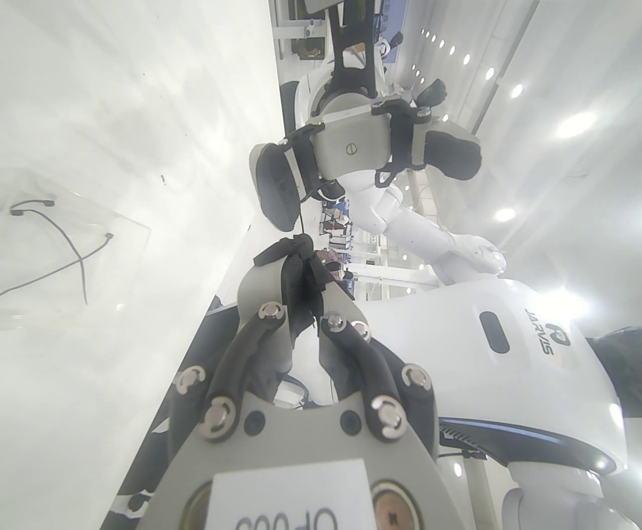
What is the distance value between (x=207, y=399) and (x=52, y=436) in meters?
0.253

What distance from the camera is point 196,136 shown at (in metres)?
0.321

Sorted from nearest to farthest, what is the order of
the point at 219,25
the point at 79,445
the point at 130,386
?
1. the point at 79,445
2. the point at 130,386
3. the point at 219,25

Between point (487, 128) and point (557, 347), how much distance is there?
5871 mm

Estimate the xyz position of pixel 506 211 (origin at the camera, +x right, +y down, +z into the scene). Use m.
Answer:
(3.596, -0.937, 4.064)

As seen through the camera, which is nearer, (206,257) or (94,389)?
(94,389)

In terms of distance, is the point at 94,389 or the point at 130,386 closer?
the point at 94,389

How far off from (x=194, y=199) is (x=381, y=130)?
278 millimetres

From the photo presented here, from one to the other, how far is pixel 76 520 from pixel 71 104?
382mm

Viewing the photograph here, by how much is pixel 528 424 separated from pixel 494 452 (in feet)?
0.290

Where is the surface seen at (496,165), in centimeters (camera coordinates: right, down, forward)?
(354.1, -184.1, 421.5)

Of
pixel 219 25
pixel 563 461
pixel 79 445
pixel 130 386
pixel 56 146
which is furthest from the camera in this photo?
pixel 219 25

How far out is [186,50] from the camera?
288mm

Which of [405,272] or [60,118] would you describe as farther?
[405,272]

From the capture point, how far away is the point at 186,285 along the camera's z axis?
0.331m

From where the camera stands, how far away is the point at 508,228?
4.052 m

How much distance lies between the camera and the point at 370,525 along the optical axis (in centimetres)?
4.4

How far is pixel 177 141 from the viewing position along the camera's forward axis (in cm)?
29.0

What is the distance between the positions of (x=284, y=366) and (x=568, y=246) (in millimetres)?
4945

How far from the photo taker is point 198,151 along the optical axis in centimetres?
33.0

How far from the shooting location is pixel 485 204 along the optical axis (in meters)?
4.457

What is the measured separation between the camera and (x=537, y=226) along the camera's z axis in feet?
11.868

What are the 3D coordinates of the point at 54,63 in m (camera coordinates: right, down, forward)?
(-0.191, -0.150, 0.168)
